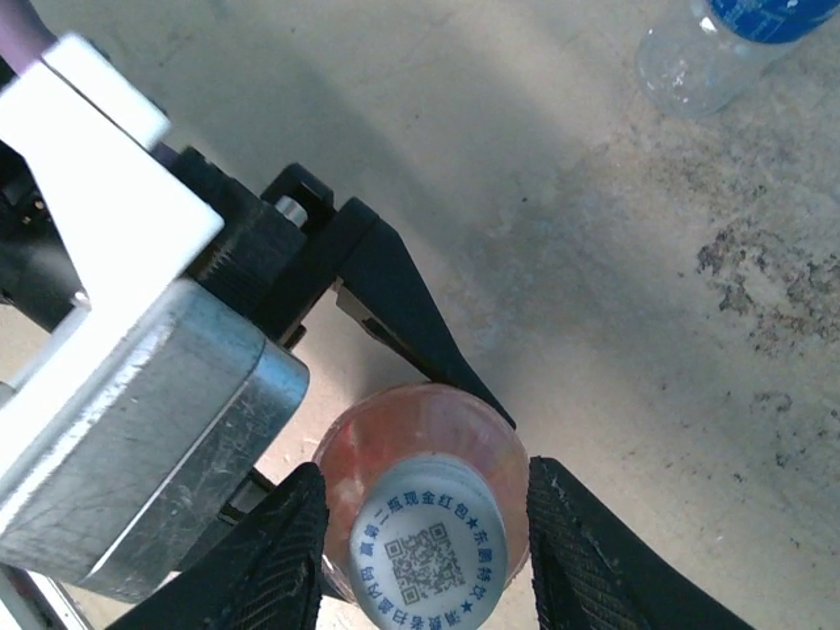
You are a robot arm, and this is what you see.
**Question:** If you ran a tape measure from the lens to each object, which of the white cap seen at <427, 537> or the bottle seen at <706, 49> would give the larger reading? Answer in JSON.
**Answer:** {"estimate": "the bottle"}

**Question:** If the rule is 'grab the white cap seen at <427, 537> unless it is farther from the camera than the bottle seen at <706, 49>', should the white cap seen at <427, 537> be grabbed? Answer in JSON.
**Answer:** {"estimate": "yes"}

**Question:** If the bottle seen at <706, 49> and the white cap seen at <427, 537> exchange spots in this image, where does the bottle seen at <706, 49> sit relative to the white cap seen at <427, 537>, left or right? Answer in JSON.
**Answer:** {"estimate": "left"}

